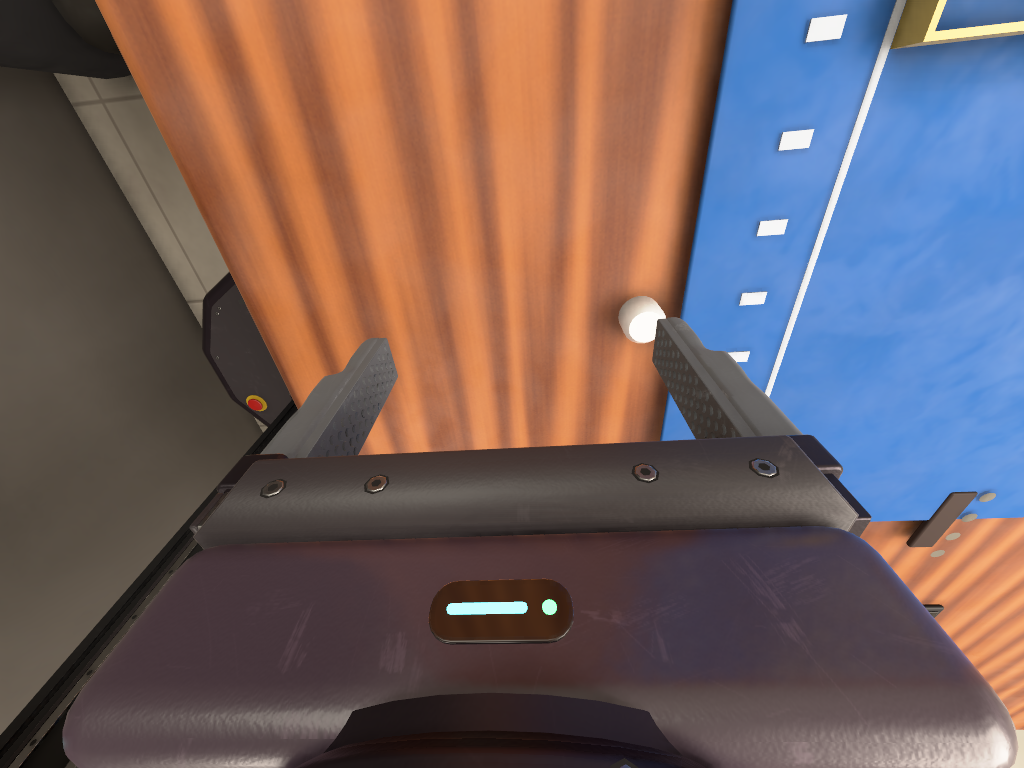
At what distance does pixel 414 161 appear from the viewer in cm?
22.0

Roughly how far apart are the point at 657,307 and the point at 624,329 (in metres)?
0.024

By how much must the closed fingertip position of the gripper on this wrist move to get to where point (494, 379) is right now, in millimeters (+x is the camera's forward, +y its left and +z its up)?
(138, 17, -11)

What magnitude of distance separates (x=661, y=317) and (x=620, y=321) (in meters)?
0.027

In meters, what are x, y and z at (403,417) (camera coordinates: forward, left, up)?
(0.326, 0.092, -0.028)

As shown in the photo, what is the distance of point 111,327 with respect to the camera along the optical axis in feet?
2.887

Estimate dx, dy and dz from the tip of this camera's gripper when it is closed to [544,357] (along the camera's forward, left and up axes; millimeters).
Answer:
(126, -21, 5)

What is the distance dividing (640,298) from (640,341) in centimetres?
2.9

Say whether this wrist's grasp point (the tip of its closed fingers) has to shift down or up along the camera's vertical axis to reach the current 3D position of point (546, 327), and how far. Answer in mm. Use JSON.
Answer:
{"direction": "up", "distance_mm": 26}

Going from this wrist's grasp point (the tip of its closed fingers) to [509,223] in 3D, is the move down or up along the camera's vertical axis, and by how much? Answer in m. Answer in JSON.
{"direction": "up", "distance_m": 0.085}

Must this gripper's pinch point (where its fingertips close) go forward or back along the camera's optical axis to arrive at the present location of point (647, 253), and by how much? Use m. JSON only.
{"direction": "forward", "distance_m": 0.082}

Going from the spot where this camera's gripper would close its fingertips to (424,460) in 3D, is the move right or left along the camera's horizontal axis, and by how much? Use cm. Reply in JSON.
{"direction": "left", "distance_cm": 2.1}

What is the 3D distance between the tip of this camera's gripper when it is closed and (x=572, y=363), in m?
0.135

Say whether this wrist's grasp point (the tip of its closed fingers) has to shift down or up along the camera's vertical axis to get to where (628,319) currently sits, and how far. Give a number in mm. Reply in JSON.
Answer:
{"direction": "up", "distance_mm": 27}

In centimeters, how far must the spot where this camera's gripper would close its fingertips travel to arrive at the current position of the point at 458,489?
10.0

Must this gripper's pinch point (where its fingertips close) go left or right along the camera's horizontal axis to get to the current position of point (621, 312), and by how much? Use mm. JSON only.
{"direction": "right", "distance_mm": 71}

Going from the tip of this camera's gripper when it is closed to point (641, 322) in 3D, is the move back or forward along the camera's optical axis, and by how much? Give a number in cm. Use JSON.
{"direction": "forward", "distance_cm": 8.6}

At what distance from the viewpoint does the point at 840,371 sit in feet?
0.900

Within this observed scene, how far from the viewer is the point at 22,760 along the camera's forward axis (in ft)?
1.235

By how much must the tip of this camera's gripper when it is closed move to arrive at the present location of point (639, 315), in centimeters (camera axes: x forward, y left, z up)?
(8.4, -7.9, 2.9)
